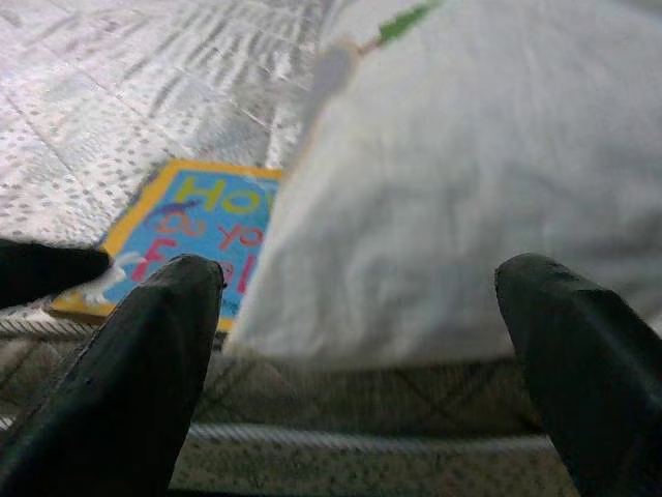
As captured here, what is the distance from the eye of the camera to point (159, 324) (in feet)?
0.22

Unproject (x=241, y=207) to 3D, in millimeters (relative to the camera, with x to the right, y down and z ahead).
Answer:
(-73, -31, 348)

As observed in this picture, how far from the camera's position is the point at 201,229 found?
32.6cm

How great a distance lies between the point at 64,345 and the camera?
10.35 inches

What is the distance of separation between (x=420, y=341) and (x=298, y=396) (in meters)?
0.10

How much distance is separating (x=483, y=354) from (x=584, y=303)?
0.492 ft

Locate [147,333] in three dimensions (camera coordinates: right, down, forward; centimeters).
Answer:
(-2.8, 1.4, 6.5)

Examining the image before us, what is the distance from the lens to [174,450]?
0.243ft

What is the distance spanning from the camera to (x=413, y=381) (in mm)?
246

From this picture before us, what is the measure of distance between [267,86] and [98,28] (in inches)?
15.46

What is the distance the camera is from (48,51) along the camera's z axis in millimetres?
637

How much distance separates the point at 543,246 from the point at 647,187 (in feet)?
0.15

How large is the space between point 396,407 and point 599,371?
0.20m

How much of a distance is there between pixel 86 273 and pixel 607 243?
253mm

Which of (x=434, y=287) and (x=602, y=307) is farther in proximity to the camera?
(x=434, y=287)

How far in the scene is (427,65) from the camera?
0.22 metres

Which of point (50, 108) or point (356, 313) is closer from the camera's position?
point (356, 313)

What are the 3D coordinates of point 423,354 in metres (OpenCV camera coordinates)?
(0.046, 0.054, 0.206)

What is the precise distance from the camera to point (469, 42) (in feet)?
0.71

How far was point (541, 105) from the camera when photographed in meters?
0.19

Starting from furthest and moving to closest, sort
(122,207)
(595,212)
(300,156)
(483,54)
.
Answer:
(122,207) > (300,156) > (483,54) > (595,212)

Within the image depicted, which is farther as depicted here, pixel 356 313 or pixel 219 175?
pixel 219 175

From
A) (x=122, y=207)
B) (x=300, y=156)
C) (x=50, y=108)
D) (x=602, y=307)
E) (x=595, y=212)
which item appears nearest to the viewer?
(x=602, y=307)
